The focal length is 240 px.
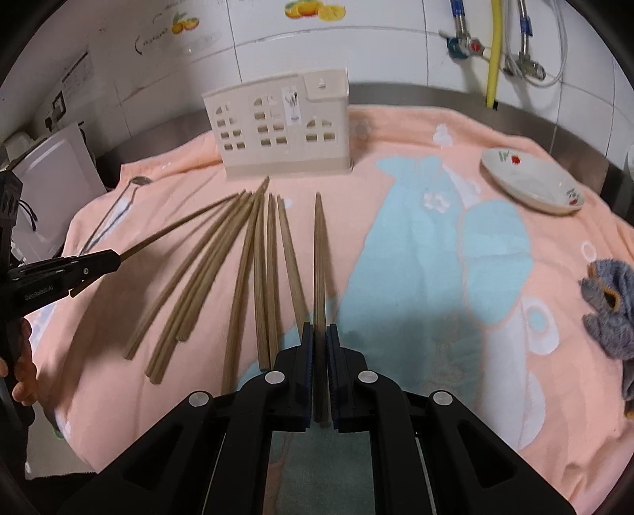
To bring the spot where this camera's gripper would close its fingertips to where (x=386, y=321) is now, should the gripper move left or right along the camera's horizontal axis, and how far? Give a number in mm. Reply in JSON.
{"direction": "right", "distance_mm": 45}

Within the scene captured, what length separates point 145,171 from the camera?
432 millimetres

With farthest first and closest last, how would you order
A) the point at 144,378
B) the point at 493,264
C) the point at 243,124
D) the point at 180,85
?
the point at 180,85
the point at 243,124
the point at 493,264
the point at 144,378

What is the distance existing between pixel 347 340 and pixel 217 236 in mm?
169

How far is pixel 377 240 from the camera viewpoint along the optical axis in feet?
0.684

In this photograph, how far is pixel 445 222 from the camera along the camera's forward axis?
0.216 m

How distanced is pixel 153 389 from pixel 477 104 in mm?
564

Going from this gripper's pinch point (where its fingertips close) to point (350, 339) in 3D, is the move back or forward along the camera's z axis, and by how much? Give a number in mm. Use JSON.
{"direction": "forward", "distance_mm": 19}

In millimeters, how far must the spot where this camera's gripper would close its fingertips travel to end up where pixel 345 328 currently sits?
31

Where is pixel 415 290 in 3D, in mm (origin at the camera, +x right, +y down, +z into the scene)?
(71, 15, 166)

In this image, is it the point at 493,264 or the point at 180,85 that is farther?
the point at 180,85

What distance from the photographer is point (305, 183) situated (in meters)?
0.297

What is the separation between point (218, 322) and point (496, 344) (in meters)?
0.198

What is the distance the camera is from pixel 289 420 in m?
0.062

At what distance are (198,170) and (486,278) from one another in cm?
46.5

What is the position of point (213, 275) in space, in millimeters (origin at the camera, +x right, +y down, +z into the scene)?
(-89, 5, 197)

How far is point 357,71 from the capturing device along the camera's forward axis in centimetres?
30.6

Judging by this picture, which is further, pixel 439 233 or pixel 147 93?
pixel 147 93

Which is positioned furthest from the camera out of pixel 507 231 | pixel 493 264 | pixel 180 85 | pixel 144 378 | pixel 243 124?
pixel 180 85

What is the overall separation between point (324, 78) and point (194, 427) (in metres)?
0.365

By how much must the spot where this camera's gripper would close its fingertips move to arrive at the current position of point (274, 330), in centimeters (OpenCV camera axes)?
(-2.8, 0.4, 2.4)

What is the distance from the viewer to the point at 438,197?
250 millimetres

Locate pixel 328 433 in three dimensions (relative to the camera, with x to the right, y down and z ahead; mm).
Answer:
(7, 88, 109)

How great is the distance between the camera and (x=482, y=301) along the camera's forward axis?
5.89 inches

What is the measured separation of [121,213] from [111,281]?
0.224m

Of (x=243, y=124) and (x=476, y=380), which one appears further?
(x=243, y=124)

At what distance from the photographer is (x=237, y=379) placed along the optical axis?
134 mm
